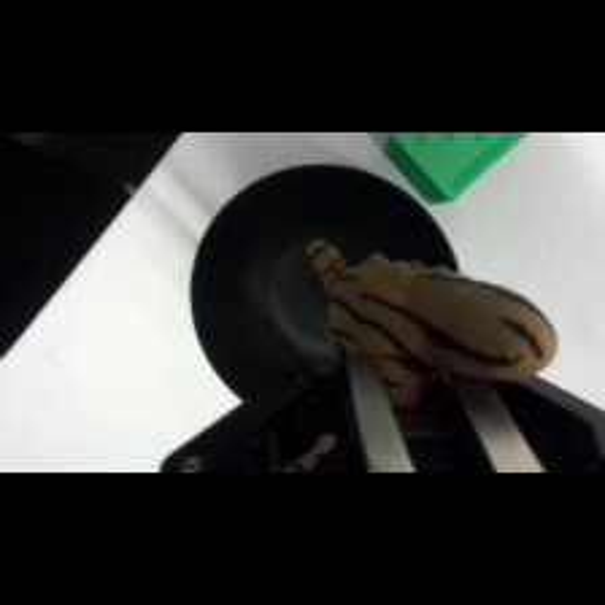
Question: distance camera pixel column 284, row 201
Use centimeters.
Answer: 21.5 cm.

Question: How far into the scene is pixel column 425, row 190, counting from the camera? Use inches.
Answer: 8.5 in.

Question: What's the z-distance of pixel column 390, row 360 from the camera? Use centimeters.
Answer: 10.4 cm.

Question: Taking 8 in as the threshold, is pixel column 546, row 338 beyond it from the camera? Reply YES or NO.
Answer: NO.

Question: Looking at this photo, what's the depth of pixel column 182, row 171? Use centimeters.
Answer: 25.8 cm.

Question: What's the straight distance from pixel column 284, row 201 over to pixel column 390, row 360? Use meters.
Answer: 0.146 m.

